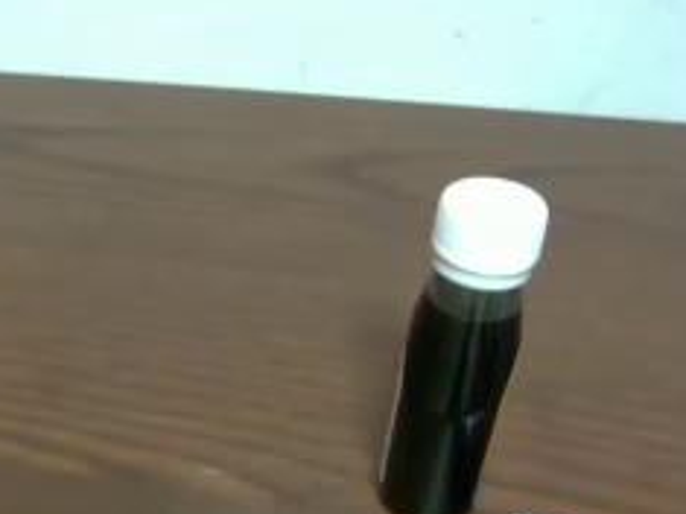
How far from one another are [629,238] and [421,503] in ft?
0.744

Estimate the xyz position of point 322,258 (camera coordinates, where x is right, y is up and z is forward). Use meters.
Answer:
(-0.011, -0.001, 0.454)

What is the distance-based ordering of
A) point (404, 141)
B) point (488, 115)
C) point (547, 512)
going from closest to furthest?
1. point (547, 512)
2. point (404, 141)
3. point (488, 115)

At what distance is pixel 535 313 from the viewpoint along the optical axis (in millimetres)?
432

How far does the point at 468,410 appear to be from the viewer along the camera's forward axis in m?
0.294

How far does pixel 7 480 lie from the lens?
31.4cm

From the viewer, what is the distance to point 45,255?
1.429 ft

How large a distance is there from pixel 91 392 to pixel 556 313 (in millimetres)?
204

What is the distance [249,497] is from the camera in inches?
12.65

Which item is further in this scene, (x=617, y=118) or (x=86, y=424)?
(x=617, y=118)

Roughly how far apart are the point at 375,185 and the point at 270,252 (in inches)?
3.51

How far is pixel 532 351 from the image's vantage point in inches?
16.11

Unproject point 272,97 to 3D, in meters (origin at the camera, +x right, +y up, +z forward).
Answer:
(-0.046, 0.098, 0.607)

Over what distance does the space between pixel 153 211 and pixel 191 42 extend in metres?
0.161

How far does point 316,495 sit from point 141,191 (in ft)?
0.746

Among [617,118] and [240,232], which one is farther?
[617,118]

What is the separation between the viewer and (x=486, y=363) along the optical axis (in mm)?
284

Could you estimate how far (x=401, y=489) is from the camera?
317 mm

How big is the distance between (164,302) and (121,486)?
112mm

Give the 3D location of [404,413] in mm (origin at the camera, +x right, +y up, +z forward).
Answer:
(18, -50, 304)

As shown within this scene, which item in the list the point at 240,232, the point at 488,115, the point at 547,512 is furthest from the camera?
the point at 488,115

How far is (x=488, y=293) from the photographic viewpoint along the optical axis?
27.2 cm

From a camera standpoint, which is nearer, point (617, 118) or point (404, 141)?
point (404, 141)
